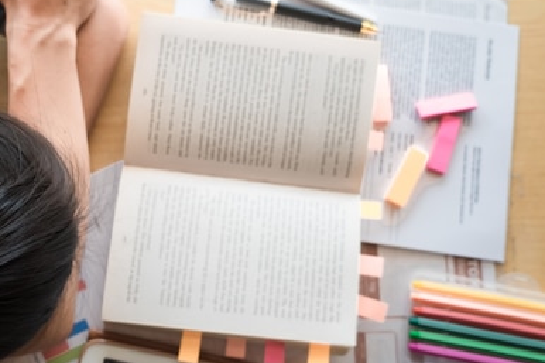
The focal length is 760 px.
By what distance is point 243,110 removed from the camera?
68 centimetres

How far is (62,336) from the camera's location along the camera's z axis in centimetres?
65

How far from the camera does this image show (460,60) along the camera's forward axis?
728mm

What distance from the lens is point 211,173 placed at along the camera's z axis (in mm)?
678

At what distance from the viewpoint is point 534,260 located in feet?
2.32

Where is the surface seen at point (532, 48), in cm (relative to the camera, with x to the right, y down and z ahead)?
(25, -13, 73)

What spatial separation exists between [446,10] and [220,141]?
255mm

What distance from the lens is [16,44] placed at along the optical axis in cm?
64

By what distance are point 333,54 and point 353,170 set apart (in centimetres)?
10

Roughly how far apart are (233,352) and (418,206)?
8.4 inches

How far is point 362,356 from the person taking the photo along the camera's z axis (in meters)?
0.69

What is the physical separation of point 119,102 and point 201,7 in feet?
0.40

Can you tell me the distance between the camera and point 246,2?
2.35ft

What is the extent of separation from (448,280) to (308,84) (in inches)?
8.6

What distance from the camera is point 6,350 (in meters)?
0.50

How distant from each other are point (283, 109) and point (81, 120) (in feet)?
0.59

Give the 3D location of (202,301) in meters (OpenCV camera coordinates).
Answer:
(-0.06, 0.10, 0.65)

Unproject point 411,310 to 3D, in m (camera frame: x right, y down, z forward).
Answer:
(0.12, 0.12, 0.70)
